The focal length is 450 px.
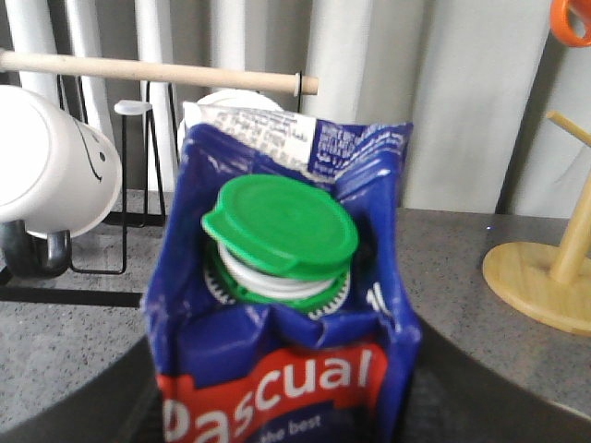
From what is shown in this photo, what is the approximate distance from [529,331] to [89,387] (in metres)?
0.377

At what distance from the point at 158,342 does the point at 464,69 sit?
475 millimetres

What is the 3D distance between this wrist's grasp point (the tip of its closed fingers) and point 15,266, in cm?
23.2

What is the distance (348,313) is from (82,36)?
18.16 inches

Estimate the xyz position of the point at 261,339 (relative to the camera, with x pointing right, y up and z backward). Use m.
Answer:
(-0.006, -0.025, -0.083)

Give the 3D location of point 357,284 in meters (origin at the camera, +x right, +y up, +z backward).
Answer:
(0.013, -0.018, -0.098)

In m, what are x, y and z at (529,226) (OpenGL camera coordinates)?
(0.270, -0.027, -0.530)

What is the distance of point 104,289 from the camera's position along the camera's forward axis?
35.6 cm

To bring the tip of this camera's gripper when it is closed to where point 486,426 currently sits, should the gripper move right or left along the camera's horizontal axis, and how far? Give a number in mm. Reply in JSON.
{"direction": "right", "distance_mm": 24}

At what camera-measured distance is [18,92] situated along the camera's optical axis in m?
0.279

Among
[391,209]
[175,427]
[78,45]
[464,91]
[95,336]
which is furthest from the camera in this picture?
[464,91]

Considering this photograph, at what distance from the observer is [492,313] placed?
1.281 ft

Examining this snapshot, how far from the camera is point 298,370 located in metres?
0.088

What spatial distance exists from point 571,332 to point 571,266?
6.5 cm

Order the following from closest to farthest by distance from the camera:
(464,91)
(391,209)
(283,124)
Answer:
(391,209), (283,124), (464,91)

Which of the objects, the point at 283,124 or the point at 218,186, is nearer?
the point at 218,186

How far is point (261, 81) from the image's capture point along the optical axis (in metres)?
0.330

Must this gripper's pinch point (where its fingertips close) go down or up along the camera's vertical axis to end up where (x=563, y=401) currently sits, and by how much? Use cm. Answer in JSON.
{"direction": "down", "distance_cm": 10.1}

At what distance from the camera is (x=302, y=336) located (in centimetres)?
8.5

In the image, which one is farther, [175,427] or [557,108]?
[557,108]

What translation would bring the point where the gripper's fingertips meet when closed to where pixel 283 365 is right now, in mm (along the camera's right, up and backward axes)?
(-2, 2, 30)

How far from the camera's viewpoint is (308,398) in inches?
3.59

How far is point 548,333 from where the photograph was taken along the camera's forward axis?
36.8 centimetres

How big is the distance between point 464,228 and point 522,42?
0.200 meters

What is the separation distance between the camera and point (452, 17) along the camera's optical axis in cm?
46.1

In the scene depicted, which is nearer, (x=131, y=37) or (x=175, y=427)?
(x=175, y=427)

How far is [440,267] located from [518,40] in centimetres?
23.6
